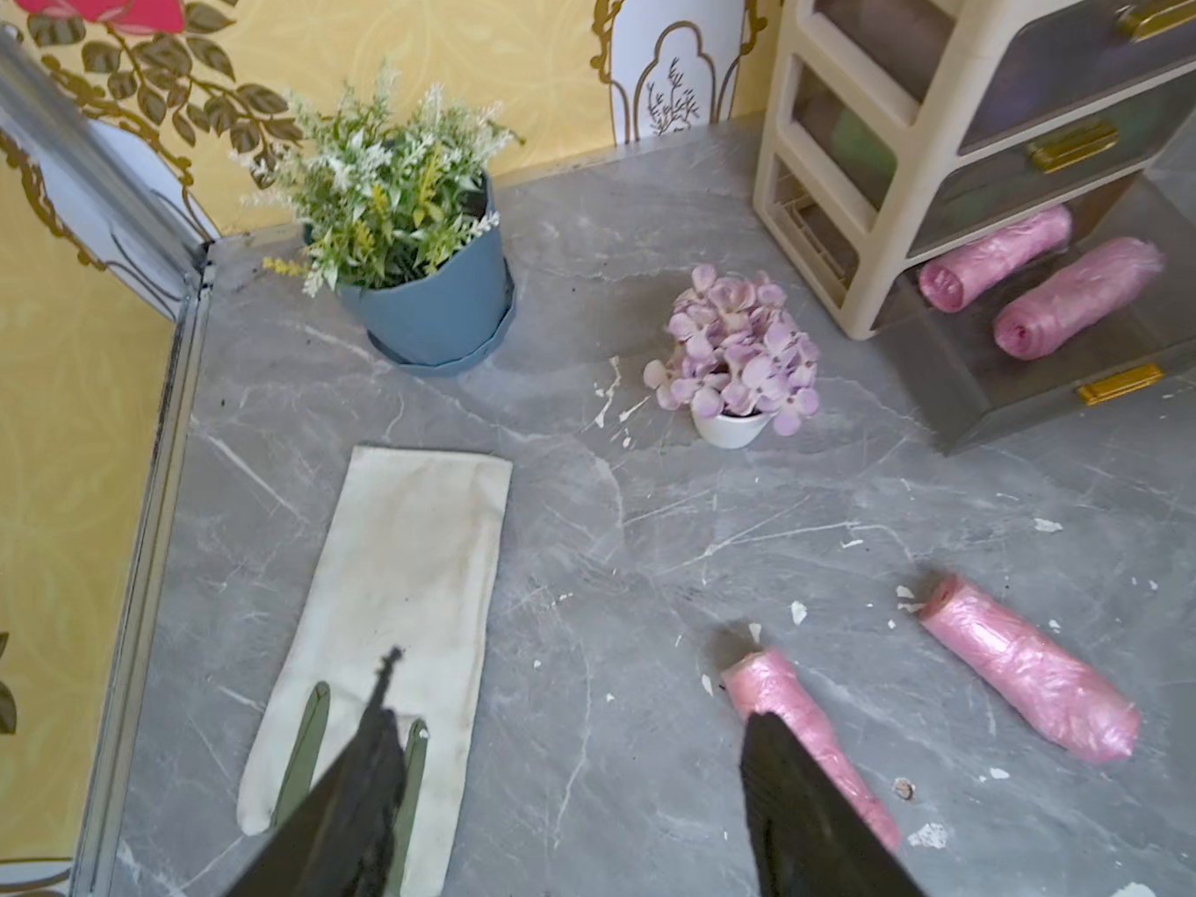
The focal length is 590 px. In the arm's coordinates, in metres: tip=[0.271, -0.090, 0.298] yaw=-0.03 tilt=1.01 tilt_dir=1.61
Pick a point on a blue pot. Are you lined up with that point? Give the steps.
Blue pot: pixel (431, 323)
Where the gripper would land if lowered straight down: (624, 771)
Error right in the image ≈ -0.118 m
Error up in the image ≈ 0.258 m
Image right, in the arm's axes = (cos(yaw), sin(yaw)) = (cos(-0.03), sin(-0.03)) = (1.000, -0.030)
Image up, in the arm's axes = (-sin(yaw), cos(yaw)) = (0.030, 1.000)
Move = error right × image right + error up × image up = -0.118 × (1.000, -0.030) + 0.258 × (0.030, 1.000) = (-0.110, 0.262) m
Target = tip + move = (0.271, -0.090) + (-0.110, 0.262) = (0.161, 0.172) m
Length of the move = √((-0.110)² + 0.262²) = 0.284 m
Lined up (within 0.02 m)? 0.284 ≥ 0.02, so no
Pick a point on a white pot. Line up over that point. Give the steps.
White pot: pixel (730, 433)
Where the gripper would land if lowered straight down: (624, 771)
Error right in the image ≈ 0.083 m
Error up in the image ≈ 0.186 m
Image right, in the arm's axes = (cos(yaw), sin(yaw)) = (cos(-0.03), sin(-0.03)) = (1.000, -0.030)
Image up, in the arm's axes = (-sin(yaw), cos(yaw)) = (0.030, 1.000)
Move = error right × image right + error up × image up = 0.083 × (1.000, -0.030) + 0.186 × (0.030, 1.000) = (0.089, 0.184) m
Target = tip + move = (0.271, -0.090) + (0.089, 0.184) = (0.360, 0.094) m
Length of the move = √(0.089² + 0.184²) = 0.204 m
Already lined up (within 0.02 m)? 0.204 ≥ 0.02, so no
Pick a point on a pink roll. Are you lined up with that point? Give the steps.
Pink roll: pixel (1069, 703)
Where the gripper would land if lowered straight down: (624, 771)
Error right in the image ≈ 0.231 m
Error up in the image ≈ 0.025 m
Image right, in the arm's axes = (cos(yaw), sin(yaw)) = (cos(-0.03), sin(-0.03)) = (1.000, -0.030)
Image up, in the arm's axes = (-sin(yaw), cos(yaw)) = (0.030, 1.000)
Move = error right × image right + error up × image up = 0.231 × (1.000, -0.030) + 0.025 × (0.030, 1.000) = (0.232, 0.018) m
Target = tip + move = (0.271, -0.090) + (0.232, 0.018) = (0.503, -0.072) m
Length of the move = √(0.232² + 0.018²) = 0.233 m
Lined up (within 0.02 m)? 0.233 ≥ 0.02, so no
